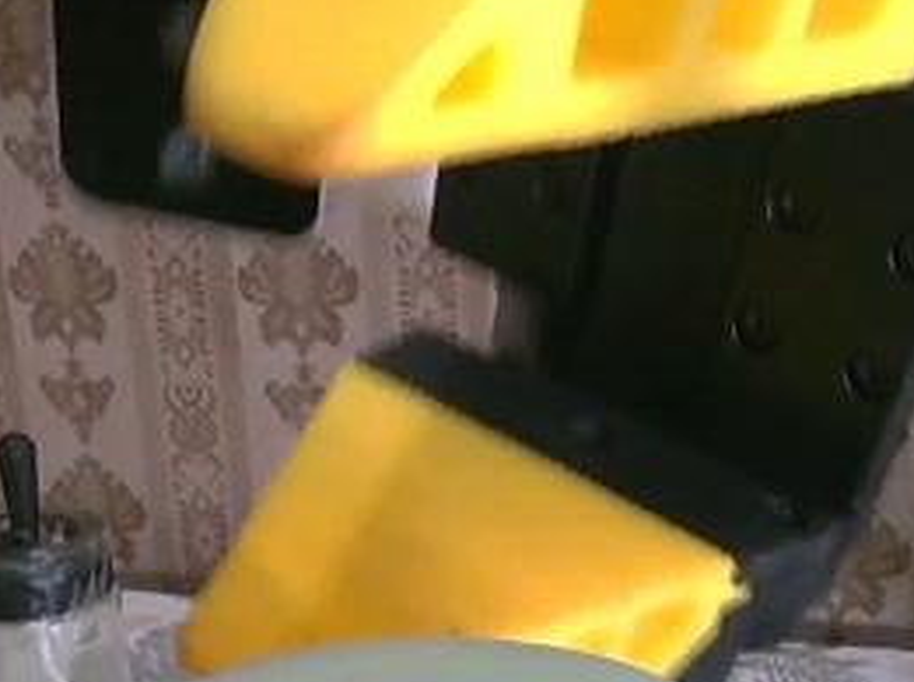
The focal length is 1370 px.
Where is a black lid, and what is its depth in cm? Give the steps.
Position in the image: (19, 575)
Edges: (28, 531), (35, 621)
Apparent size = √((35 − 28)² + (621 − 531)²) = 90 px
Actual size ≈ 3.5 cm
Depth = focal length × actual size / apparent size = 1370 × 3.5 / 90 = 53.3 cm
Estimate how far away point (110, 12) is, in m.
0.189
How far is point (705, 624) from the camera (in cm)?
15.5
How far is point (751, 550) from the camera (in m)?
0.156
